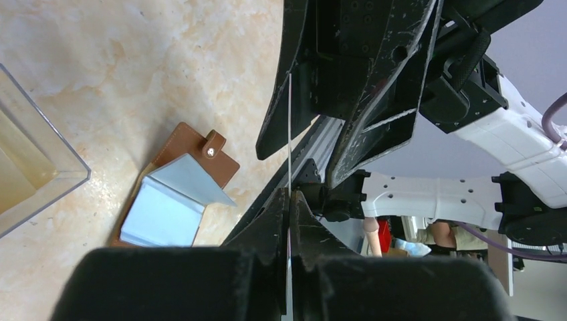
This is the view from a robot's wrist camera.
Which is closer to the camera if you compare pixel (162, 122) and pixel (89, 237)?
Pixel (89, 237) is the nearer one.
Which is closer to the camera if you compare pixel (8, 181) and pixel (541, 236)?
Pixel (8, 181) is the nearer one.
Which is closer to the camera if you compare pixel (418, 196) and pixel (32, 173)?
Pixel (32, 173) is the nearer one.
What distance separates pixel (228, 142) from the camera? In centimeters, please.
43.9 cm, roughly.
How far apart are pixel (228, 142) and pixel (89, 237) in real space, point to point? In centimeters, please.
Just about 21.8 cm.
I need the actual distance from pixel (32, 173) to pixel (162, 122), not the on-screen one. In centimeters, please.
That's roughly 13.8 cm.
